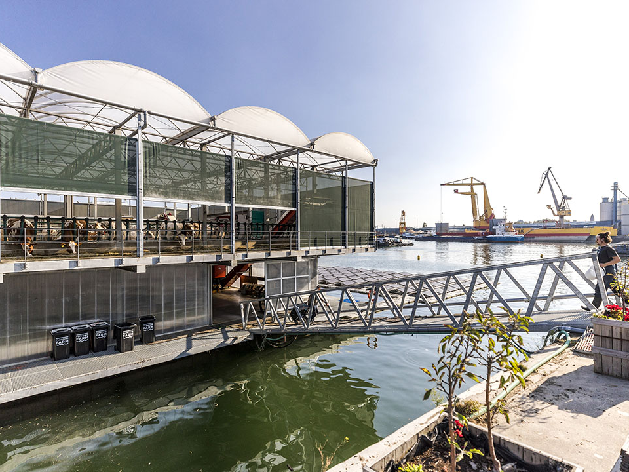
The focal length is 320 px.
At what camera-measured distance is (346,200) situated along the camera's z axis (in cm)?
1818

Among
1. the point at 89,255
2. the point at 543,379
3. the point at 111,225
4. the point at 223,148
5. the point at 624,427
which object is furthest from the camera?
the point at 223,148

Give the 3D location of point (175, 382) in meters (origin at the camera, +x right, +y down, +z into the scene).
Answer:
(-4.50, 4.72, 10.28)

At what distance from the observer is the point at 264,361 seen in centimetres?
1227

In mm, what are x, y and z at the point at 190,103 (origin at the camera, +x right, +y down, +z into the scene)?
(-5058, -5391, 12956)

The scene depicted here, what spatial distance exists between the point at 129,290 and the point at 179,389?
452 cm

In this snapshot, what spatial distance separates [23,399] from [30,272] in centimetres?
368

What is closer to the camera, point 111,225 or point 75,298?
point 75,298

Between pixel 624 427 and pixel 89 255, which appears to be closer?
pixel 624 427

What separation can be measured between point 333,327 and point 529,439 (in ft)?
25.0

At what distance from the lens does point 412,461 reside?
3920 millimetres

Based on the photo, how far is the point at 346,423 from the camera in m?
8.43

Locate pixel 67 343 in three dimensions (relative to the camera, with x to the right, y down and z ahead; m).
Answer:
(-7.97, 3.45, 10.19)

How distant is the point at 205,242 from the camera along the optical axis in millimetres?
14167

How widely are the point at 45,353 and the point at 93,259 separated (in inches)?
141

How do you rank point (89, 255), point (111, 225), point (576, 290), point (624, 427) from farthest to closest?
1. point (111, 225)
2. point (89, 255)
3. point (576, 290)
4. point (624, 427)

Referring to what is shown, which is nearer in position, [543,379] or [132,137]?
[543,379]

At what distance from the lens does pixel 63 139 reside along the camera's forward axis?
10274mm

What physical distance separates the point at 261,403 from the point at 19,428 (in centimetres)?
592

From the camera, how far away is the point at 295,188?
16.2 metres

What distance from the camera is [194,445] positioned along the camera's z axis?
741 cm

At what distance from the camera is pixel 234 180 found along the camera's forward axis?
1384 cm

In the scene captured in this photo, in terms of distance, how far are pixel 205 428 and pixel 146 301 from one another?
625 centimetres
